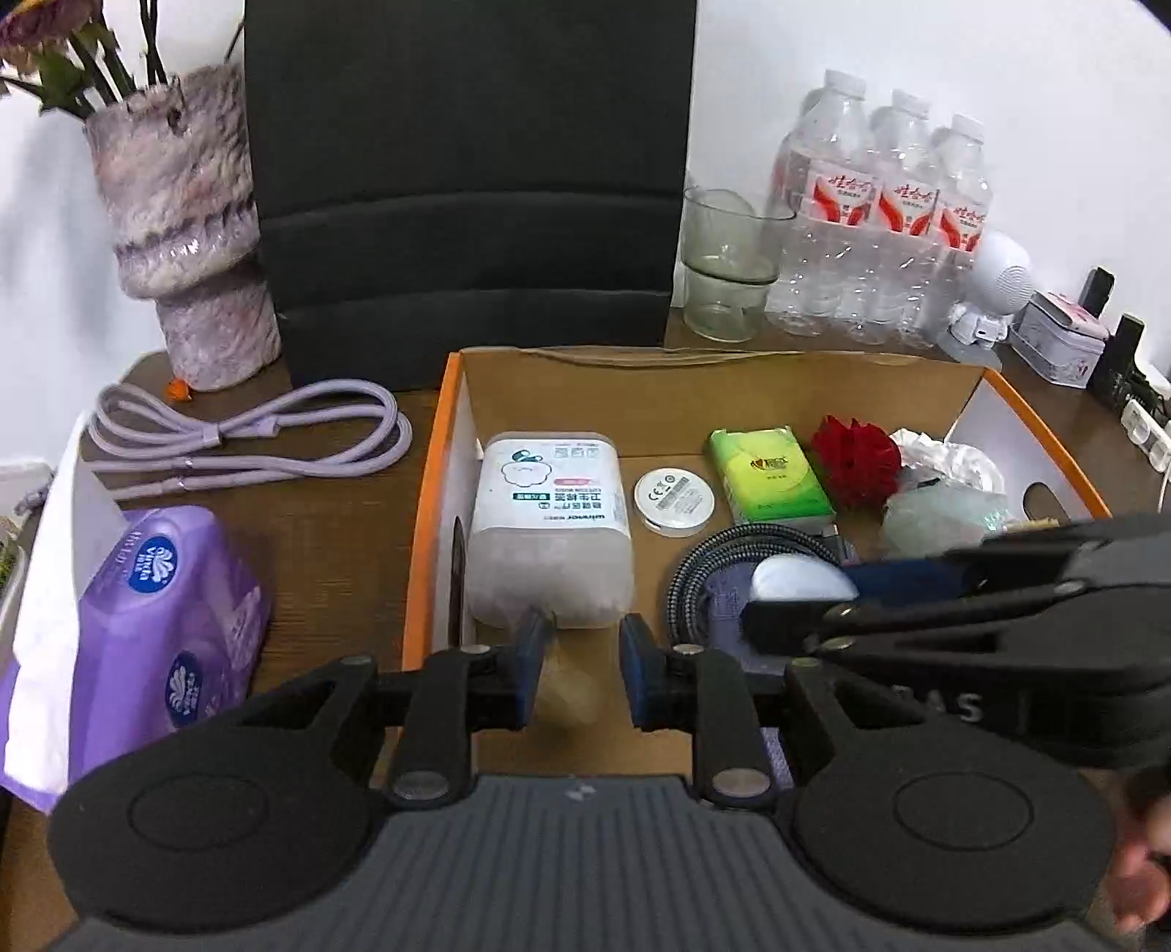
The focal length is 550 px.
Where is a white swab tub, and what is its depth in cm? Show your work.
Pixel: (550, 528)
Endpoints: (470, 530), (630, 530)
Size in the image = 630 − 470 = 160 px
Real size ≈ 6.3 cm
Depth = focal length × real size ÷ size in the image = 550 × 6.3 ÷ 160 = 21.7 cm
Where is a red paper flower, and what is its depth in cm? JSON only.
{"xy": [857, 462], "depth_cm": 26.6}
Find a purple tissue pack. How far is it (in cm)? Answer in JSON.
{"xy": [169, 608], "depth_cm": 14.7}
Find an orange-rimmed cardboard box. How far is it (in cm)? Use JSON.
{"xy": [432, 513], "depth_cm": 17.9}
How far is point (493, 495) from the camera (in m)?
0.222
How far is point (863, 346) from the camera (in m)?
0.426
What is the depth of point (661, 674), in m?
0.101
